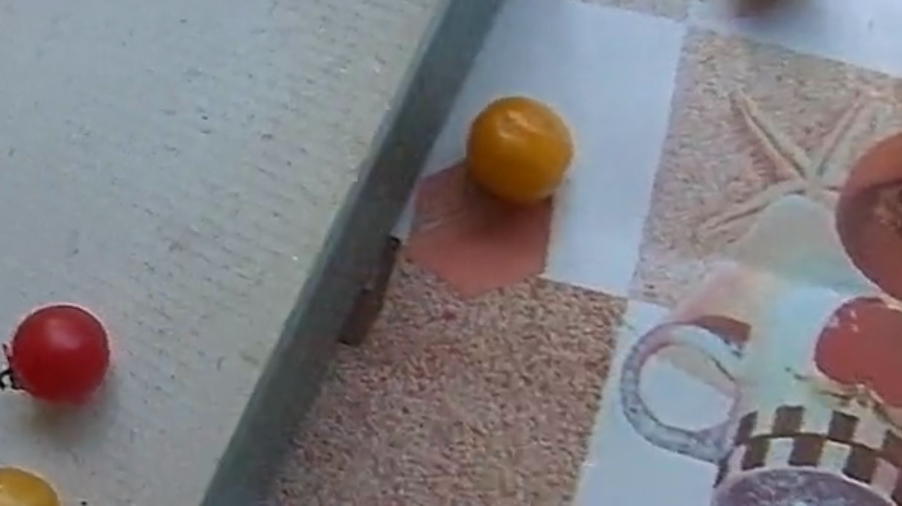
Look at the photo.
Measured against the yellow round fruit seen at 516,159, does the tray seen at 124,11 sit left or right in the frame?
Left.

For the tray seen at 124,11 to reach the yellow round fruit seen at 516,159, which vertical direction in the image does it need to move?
Down.

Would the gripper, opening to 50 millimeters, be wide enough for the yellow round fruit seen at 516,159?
Yes.

